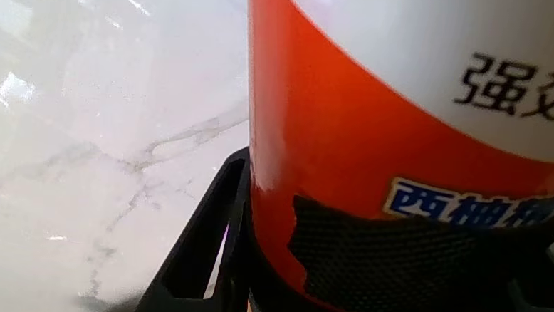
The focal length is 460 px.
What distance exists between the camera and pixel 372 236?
0.234 ft

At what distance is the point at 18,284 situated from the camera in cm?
77.4

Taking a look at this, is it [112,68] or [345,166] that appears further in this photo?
[112,68]

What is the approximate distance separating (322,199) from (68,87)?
0.486 metres

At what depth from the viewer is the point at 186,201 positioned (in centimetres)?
63.7

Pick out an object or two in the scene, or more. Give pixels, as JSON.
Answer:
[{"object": "orange-and-white bottle", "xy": [419, 65]}]

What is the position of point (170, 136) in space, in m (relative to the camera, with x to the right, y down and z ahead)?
(-0.121, -0.022, 0.548)

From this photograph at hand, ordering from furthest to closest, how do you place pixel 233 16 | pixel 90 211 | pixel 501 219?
1. pixel 90 211
2. pixel 233 16
3. pixel 501 219

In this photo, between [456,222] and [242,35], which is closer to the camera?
[456,222]

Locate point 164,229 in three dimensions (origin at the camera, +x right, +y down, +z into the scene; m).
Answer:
(-0.162, 0.107, 0.679)

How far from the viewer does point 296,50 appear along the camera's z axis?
0.060 m

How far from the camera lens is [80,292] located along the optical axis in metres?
0.798

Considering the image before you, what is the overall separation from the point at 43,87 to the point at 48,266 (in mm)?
363

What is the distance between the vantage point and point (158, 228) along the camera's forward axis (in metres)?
0.679

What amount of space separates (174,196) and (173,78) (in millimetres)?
196

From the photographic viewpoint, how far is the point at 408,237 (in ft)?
0.227

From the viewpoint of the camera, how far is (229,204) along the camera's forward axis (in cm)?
11.1

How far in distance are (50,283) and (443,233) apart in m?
0.834
